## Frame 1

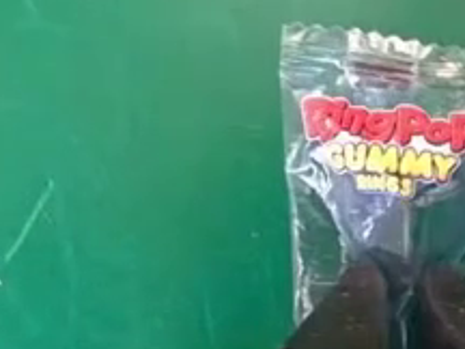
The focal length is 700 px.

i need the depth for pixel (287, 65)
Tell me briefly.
It's roughly 0.107 meters from the lens.
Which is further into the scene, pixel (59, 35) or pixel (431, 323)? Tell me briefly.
Pixel (59, 35) is the farther one.
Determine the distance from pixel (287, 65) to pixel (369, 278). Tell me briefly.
Best guess: 0.035 meters.
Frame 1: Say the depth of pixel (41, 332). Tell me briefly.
0.111 meters.
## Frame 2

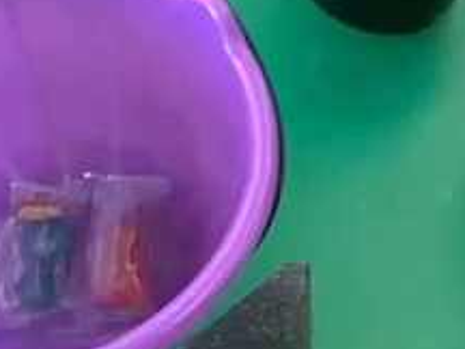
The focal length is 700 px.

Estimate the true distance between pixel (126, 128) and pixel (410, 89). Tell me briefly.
I get 0.173 meters.
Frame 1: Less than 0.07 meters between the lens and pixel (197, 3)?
Nope
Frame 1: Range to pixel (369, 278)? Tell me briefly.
It's about 0.096 meters away.
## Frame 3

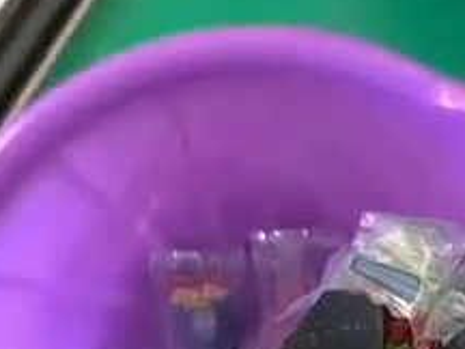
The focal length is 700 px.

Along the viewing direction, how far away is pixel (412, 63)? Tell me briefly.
Roughly 0.173 meters from the viewpoint.
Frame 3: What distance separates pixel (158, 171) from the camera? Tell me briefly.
It's about 0.226 meters away.
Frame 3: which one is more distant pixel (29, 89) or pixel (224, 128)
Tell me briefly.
Pixel (29, 89) is farther.
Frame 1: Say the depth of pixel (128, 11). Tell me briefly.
Roughly 0.109 meters.
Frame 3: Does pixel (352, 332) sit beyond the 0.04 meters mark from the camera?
Yep
